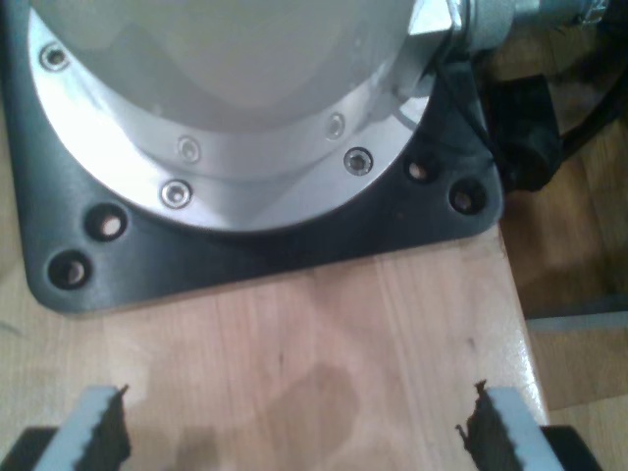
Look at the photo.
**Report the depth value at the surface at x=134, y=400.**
About 7.1 in from the camera.

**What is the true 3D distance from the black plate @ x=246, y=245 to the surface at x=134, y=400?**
Close to 2.3 in.

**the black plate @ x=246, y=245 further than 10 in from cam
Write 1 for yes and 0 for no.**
0

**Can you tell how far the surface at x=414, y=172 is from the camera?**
Maybe 7.0 in.

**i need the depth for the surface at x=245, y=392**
7.2 in.

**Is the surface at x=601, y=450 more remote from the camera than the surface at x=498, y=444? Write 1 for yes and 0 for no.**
1

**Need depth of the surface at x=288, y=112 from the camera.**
The camera is 4.1 in from the surface at x=288, y=112.

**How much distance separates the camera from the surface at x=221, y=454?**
7.0 in.

